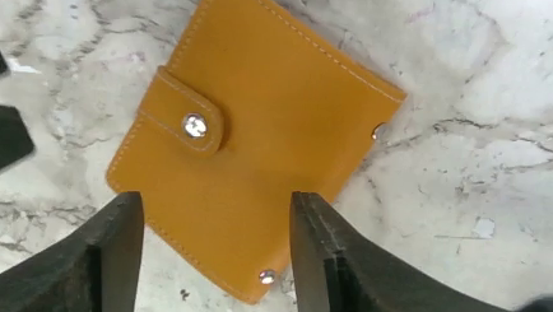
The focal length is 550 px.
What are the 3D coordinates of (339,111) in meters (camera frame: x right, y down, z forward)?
(0.021, -0.015, 0.188)

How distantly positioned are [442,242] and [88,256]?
143 millimetres

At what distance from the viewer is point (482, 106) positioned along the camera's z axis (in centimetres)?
18.7

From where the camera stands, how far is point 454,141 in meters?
0.193

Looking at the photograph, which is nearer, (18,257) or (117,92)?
(117,92)

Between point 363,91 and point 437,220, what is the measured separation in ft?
0.184

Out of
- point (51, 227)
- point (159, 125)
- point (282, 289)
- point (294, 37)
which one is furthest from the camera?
point (51, 227)

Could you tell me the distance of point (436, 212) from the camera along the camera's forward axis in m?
0.202

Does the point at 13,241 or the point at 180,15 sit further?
the point at 13,241

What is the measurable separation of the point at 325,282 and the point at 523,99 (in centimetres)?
11.5

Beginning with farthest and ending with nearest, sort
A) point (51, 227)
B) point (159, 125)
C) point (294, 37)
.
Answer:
point (51, 227) → point (159, 125) → point (294, 37)

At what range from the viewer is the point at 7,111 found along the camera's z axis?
0.130 meters

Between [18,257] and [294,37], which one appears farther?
[18,257]

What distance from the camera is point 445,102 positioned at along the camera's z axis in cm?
19.1

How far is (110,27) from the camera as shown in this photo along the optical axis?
22.8cm

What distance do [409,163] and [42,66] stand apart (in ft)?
0.548

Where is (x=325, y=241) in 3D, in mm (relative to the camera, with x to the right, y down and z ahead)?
(9, 16, 107)

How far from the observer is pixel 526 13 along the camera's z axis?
0.175m

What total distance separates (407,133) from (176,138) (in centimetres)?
8.5

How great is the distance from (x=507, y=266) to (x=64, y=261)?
158mm

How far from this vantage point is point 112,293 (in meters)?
0.110

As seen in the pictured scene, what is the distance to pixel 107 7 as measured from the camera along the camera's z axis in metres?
0.226

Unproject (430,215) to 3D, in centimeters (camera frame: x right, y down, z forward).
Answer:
(5.5, 2.1, 20.3)
